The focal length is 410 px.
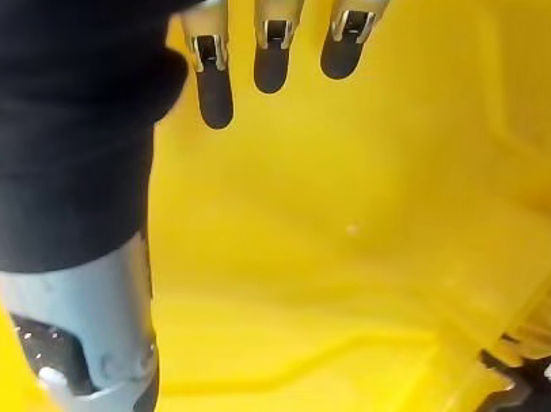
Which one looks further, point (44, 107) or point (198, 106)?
point (198, 106)

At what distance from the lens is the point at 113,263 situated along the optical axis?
6.5 cm

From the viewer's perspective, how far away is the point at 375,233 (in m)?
0.273

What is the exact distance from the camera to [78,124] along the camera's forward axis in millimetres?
47

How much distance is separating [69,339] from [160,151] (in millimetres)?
121

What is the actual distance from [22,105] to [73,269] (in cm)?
2.9

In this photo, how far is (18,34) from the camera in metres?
0.039

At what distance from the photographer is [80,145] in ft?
0.163

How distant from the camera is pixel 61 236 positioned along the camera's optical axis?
2.32 inches

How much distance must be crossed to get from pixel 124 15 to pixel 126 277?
42mm

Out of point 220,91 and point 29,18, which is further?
point 220,91

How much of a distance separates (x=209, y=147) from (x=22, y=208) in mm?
141

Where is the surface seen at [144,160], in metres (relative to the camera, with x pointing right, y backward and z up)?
(-0.020, -0.060, 0.007)

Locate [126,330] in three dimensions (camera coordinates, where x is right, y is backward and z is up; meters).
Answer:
(-0.028, -0.076, -0.024)

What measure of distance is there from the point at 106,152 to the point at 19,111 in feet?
0.039

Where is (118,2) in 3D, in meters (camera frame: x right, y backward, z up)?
(-0.019, -0.046, 0.024)

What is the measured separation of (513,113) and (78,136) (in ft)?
0.914

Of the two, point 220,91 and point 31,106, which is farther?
point 220,91

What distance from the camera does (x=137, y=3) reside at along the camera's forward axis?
0.158 feet

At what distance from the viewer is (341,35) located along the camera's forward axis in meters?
0.148

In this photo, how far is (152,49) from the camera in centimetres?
5.3
